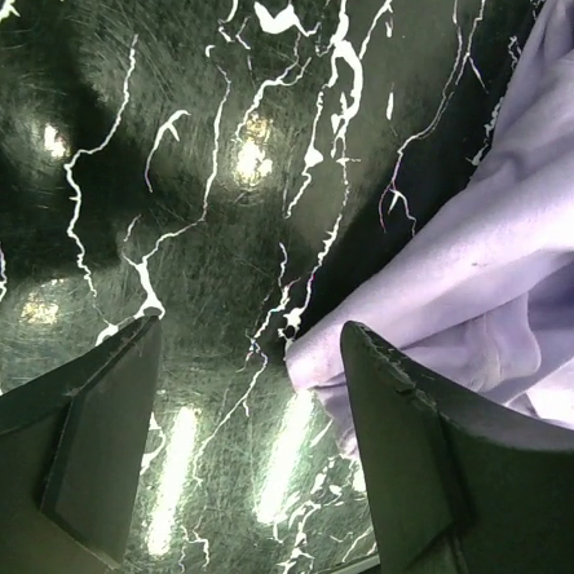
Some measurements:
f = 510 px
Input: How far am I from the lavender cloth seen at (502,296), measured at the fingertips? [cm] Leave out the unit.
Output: 14.3
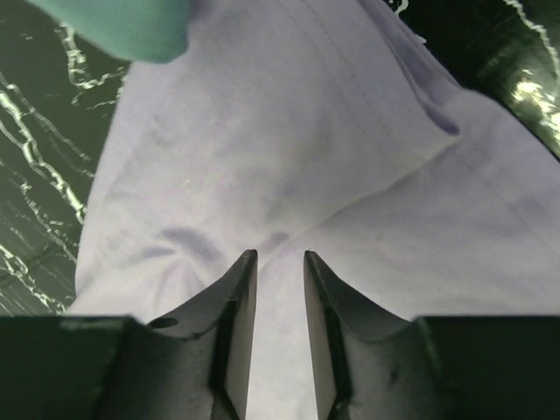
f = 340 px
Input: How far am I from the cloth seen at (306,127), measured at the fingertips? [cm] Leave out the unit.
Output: 5.6
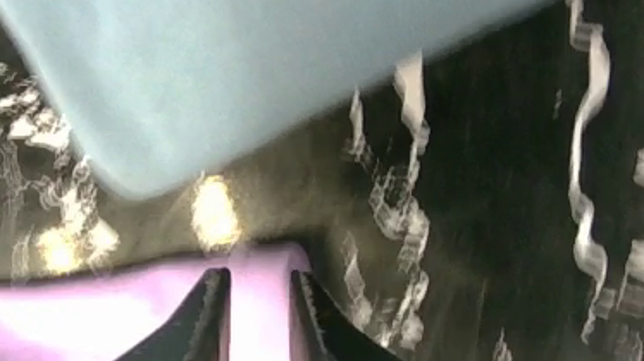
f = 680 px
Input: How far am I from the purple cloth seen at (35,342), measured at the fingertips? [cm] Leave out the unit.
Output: 11.5
